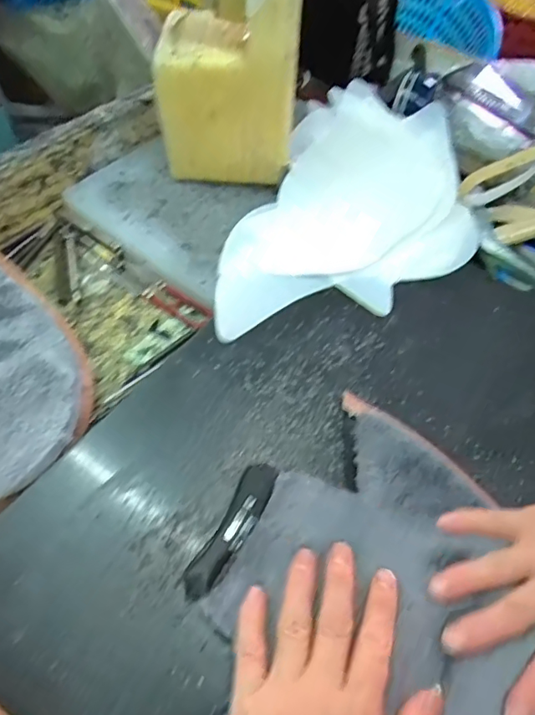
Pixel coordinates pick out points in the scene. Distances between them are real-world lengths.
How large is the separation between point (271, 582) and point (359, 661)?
61 mm

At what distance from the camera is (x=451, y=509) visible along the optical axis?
1.081ft

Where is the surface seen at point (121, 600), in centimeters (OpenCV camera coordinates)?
(-8.5, 14.2, 30.2)

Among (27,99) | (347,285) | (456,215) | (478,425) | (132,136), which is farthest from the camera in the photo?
(27,99)

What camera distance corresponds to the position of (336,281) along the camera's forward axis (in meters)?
0.449

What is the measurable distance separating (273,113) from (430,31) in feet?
3.155

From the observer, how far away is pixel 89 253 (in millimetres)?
486

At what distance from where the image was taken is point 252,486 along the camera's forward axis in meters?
0.327

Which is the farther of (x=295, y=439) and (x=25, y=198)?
(x=25, y=198)

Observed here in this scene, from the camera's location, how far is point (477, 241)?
1.575 feet

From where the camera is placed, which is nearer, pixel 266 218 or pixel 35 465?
pixel 35 465

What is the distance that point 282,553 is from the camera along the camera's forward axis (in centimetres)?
30.7

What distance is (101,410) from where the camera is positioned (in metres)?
0.397

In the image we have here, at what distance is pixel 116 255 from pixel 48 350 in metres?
0.141

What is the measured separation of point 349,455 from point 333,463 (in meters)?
0.012

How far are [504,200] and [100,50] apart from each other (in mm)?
1162

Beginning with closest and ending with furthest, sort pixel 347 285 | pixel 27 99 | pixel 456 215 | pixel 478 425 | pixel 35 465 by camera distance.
pixel 35 465
pixel 478 425
pixel 347 285
pixel 456 215
pixel 27 99

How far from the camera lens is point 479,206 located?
50.3cm

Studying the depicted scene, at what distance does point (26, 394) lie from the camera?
0.358m

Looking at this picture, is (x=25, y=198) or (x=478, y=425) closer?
(x=478, y=425)

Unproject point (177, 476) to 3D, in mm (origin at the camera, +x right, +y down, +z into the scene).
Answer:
(-60, 79, 345)

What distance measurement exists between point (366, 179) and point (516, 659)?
1.371ft

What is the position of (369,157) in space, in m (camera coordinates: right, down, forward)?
(0.102, -0.198, 0.514)
